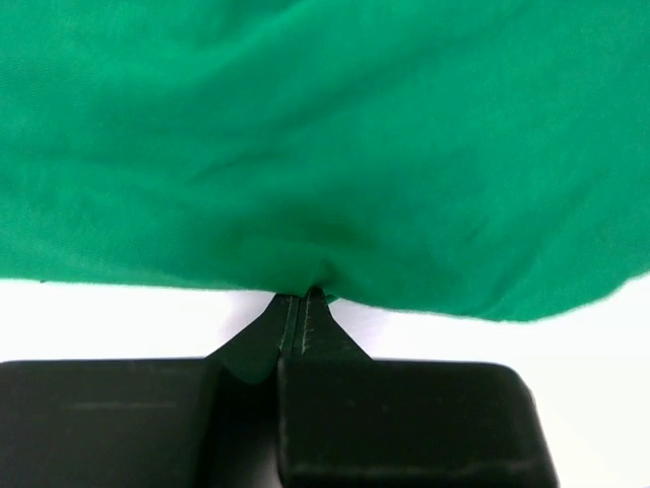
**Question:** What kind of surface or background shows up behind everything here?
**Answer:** It is a plain, bright white surface.

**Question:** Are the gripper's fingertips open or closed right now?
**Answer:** The gripper is closed, with its fingertips together.

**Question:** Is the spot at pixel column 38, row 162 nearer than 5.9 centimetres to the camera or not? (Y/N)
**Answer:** N

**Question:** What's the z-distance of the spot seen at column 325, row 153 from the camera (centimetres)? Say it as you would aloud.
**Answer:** fourteen centimetres

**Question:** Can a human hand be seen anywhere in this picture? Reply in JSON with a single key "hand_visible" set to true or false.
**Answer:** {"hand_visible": false}

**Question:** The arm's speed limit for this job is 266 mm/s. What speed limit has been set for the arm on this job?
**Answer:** The arm's speed limit is 266 mm/s.

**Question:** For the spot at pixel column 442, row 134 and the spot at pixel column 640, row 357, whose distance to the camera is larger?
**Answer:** the spot at pixel column 640, row 357

